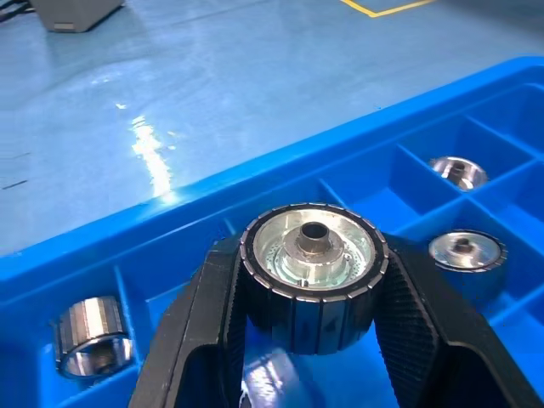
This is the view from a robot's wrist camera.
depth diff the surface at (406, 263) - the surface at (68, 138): -235 mm
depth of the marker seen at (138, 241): Not in this picture
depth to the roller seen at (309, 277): 75 mm
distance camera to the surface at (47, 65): 435 mm
